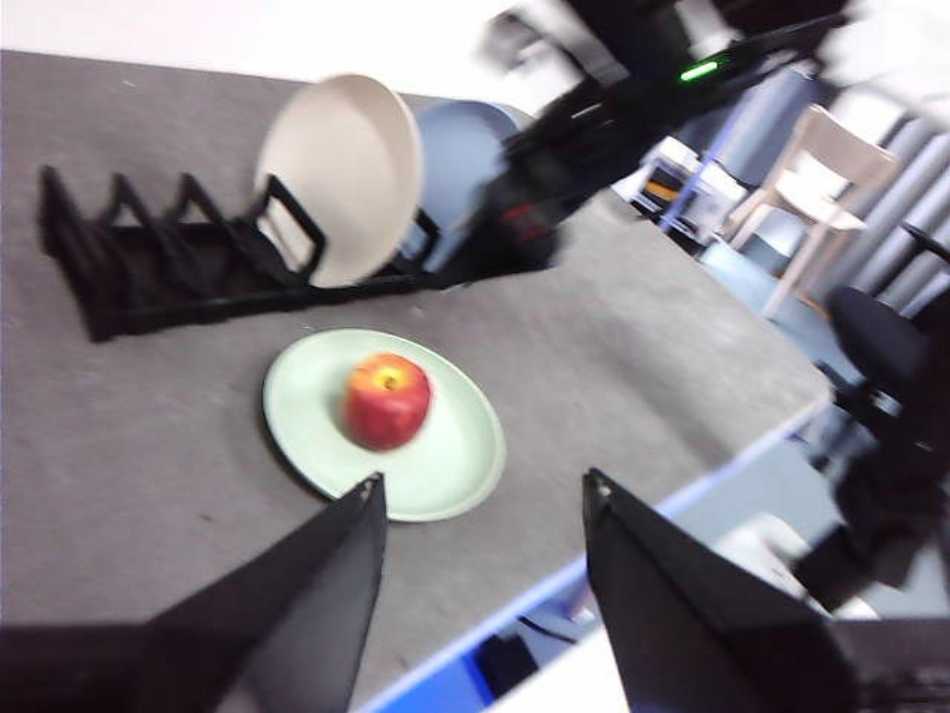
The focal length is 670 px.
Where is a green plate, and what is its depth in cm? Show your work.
Position in the image: (450, 467)
Endpoints: (265, 380), (502, 467)
Size in the image = √((502 - 265)² + (467 - 380)²) = 252 px
Physical size ≈ 20.6 cm
Distance = focal length × physical size / size in the image = 670 × 20.6 / 252 = 54.8 cm
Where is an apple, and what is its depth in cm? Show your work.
Position in the image: (388, 397)
Endpoints: (376, 448), (396, 355)
Size in the image = √((396 - 376)² + (448 - 355)²) = 95 px
Physical size ≈ 7.5 cm
Distance = focal length × physical size / size in the image = 670 × 7.5 / 95 = 52.9 cm
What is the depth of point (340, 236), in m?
0.65
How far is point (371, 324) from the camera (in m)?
0.67
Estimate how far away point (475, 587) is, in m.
0.50
